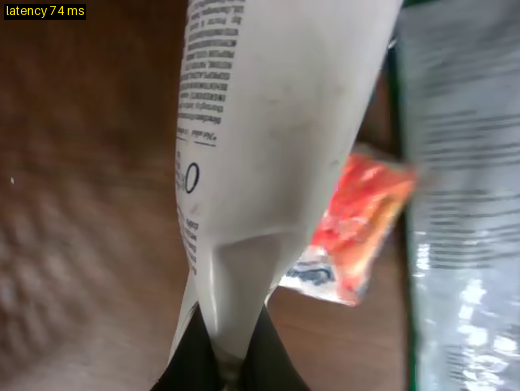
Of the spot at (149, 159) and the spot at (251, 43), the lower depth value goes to the spot at (251, 43).
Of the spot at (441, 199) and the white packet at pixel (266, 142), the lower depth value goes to the white packet at pixel (266, 142).
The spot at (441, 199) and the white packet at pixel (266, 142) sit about 13.7 cm from each other.
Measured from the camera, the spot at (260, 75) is 7.2 cm away.
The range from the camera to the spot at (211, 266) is 7.8 cm.
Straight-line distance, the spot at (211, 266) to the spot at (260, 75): 4.2 cm.
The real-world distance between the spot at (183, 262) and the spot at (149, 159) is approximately 6.4 cm.
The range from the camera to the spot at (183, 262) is 20.7 cm.
